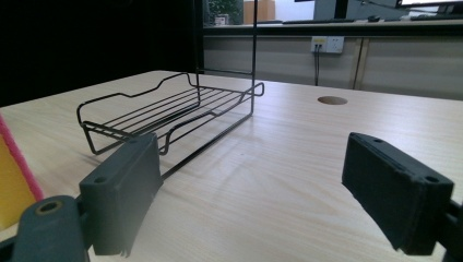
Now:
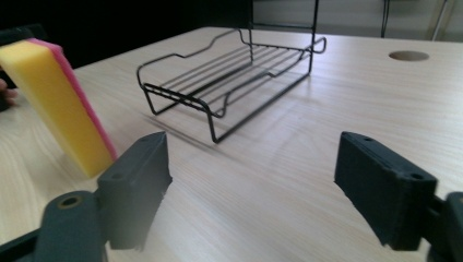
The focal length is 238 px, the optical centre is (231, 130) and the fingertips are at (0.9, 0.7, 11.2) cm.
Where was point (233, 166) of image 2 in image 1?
[174, 203]
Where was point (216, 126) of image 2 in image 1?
[161, 163]
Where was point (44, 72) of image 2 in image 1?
out of view
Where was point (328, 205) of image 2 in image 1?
[267, 236]
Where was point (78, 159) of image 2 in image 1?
out of view
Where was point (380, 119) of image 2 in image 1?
[312, 153]
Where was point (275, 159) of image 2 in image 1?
[218, 194]
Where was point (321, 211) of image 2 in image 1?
[261, 242]
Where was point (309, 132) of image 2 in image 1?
[251, 167]
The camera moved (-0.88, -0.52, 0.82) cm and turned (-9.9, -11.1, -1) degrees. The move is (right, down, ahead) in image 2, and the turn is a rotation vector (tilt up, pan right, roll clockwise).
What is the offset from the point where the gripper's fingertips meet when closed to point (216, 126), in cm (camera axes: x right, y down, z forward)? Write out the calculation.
Same point in image 1: (161, 163)
Lens distortion: small
Without the rotation = (161, 163) rotated by (9.9, 11.1, 1) degrees = (209, 120)
Parallax in x = 209 - 216 = -7 px, too small to triangulate
Depth by eye: about 25.5 cm
Right of the camera = (x - centre x) * depth / focal length = (216 - 231) * 25.5 / 238 = -1.6 cm
Down from the camera = (y - centre y) * depth / focal length = (126 - 130) * 25.5 / 238 = -0.4 cm
From the fingertips = (right, down, depth) - fingertips = (-1.6, -0.4, 25.5) - (0.9, 0.7, 11.2) = (-2.5, -1.1, 14.3) cm
Between the fingers? no
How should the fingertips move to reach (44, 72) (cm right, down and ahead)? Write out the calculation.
Same point in image 1: out of view, so can't triangulate
Depth by eye: about 15.9 cm
Right of the camera: about -12.6 cm
Down from the camera: about -4.0 cm
From the fingertips = (right, down, depth) - fingertips = (-12.6, -4.0, 15.9) - (0.9, 0.7, 11.2) = (-13.5, -4.7, 4.7) cm
Between the fingers? no
